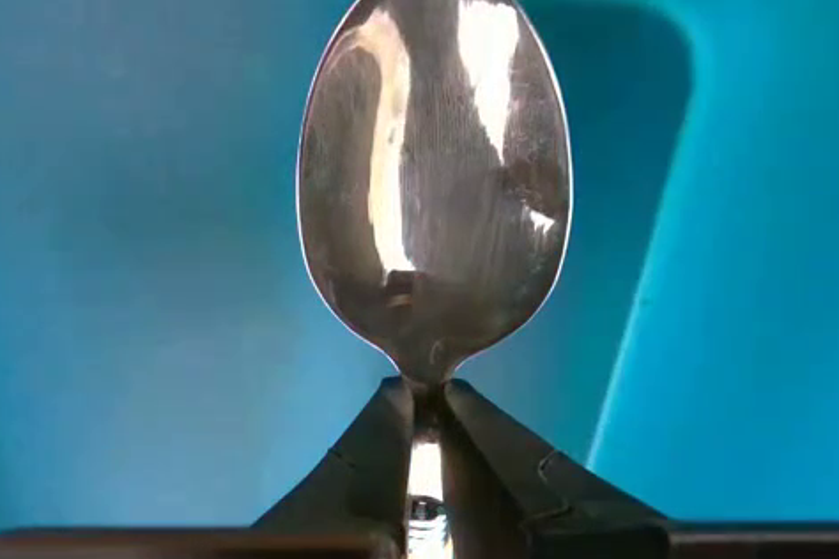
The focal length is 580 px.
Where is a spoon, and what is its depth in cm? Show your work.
Pixel: (438, 174)
Edges: (298, 193), (570, 193)
Size in pixels = 570 - 298 = 272 px
Actual size: about 4.6 cm
Distance = focal length * actual size / size in pixels = 580 * 4.6 / 272 = 9.8 cm
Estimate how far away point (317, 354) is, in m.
0.141
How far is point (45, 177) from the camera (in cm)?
11.6
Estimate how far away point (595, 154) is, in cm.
12.5
